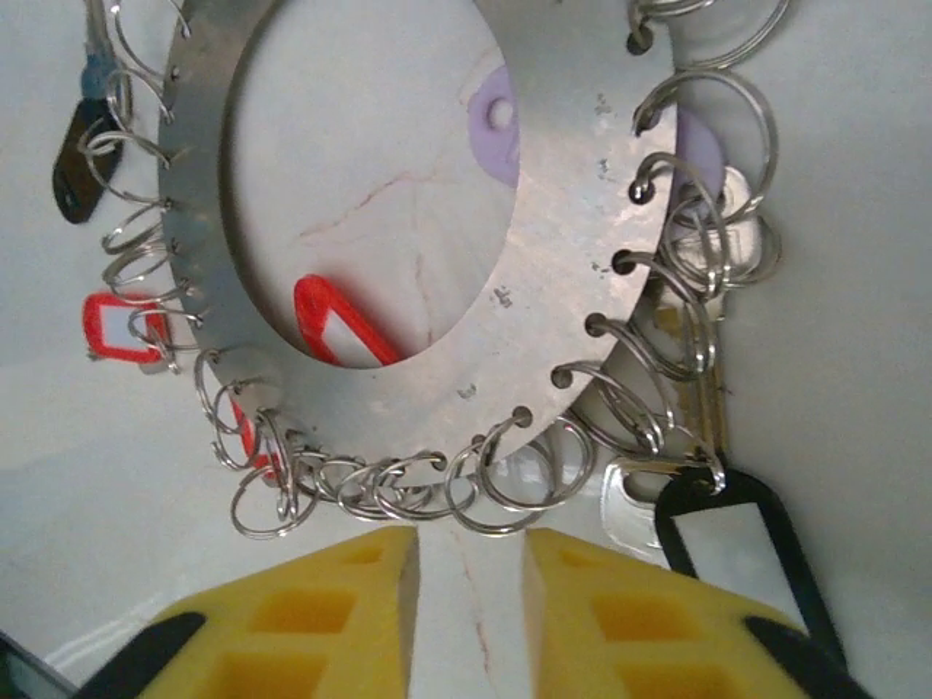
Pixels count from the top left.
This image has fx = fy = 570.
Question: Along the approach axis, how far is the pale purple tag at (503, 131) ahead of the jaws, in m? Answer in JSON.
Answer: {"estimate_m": 0.048}

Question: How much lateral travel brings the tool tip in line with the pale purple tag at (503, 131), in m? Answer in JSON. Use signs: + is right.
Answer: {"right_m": 0.006}

